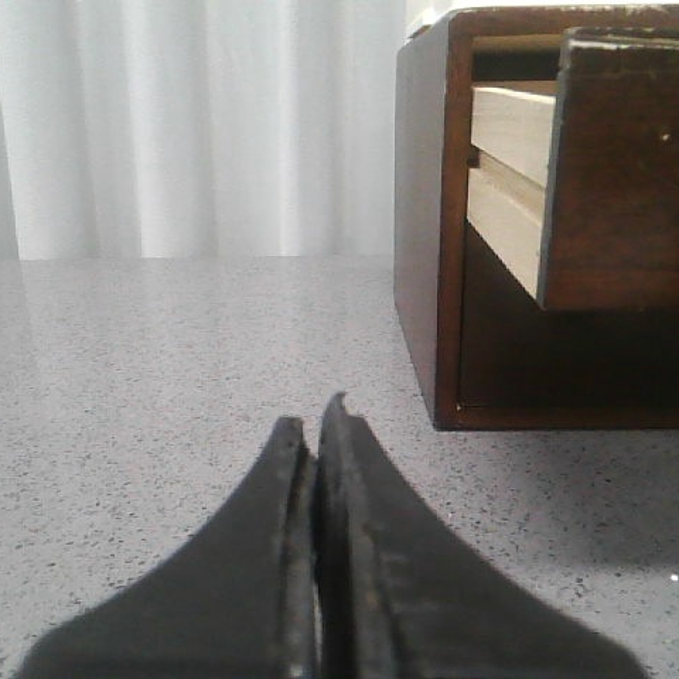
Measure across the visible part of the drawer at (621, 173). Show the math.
True size ≈ 7.8 cm
Endpoints: (621, 28), (621, 309)
Size in pixels = 309 - 28 = 281 px
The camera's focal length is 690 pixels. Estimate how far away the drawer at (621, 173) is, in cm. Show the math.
Distance = focal length × true size / size in pixels = 690 × 7.8 / 281 = 19.2 cm
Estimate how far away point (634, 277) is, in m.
0.20
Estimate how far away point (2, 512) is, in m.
0.31
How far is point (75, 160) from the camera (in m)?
0.76
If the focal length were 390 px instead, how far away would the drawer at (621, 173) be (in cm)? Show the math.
Distance = focal length × true size / size in pixels = 390 × 7.8 / 281 = 10.8 cm
